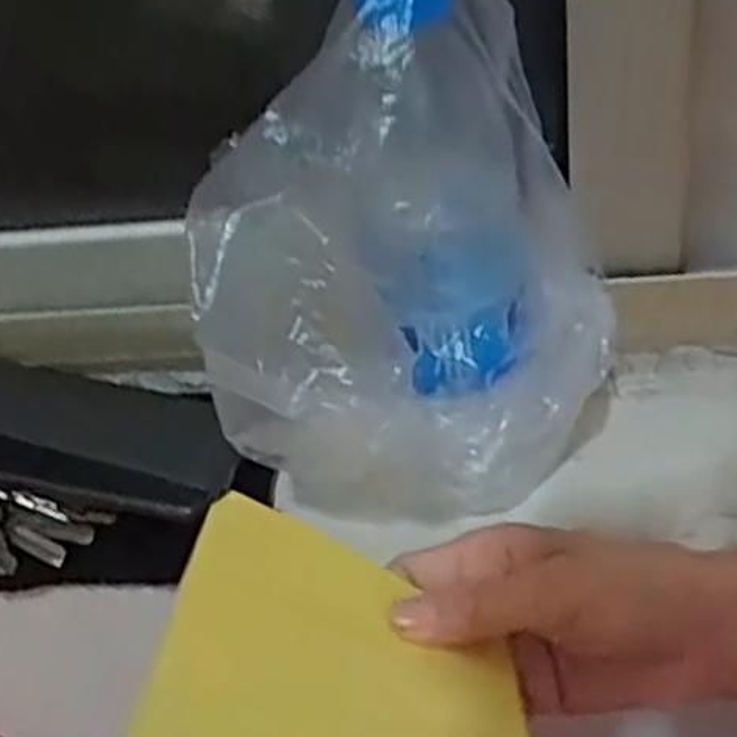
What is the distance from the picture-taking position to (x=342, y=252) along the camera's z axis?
378mm

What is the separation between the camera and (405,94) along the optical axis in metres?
0.357

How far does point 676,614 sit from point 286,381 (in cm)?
15.3

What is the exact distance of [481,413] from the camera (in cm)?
40.9

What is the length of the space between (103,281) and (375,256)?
17.2 cm

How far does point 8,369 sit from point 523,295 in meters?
0.261

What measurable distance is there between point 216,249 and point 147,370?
0.532 feet

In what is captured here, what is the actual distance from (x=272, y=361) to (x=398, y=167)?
76mm

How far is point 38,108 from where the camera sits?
1.730 ft

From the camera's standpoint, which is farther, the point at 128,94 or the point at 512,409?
the point at 128,94

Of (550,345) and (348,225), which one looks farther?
(550,345)

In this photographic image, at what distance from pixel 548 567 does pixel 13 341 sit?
0.970 feet

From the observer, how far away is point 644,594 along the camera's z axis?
360 millimetres

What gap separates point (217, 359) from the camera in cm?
36.8

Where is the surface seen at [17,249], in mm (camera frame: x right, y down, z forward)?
(-158, -54, 503)

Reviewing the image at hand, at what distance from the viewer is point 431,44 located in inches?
14.30

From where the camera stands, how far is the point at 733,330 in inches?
19.06

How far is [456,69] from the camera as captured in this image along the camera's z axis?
1.218 feet

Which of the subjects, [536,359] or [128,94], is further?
[128,94]

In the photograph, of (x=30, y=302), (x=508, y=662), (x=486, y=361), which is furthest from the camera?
(x=30, y=302)

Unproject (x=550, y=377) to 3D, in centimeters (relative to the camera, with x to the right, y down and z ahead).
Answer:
(7.0, 0.3, 41.3)

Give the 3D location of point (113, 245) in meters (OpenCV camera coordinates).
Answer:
(-0.113, -0.054, 0.490)

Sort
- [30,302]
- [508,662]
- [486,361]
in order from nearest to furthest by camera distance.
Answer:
1. [508,662]
2. [486,361]
3. [30,302]
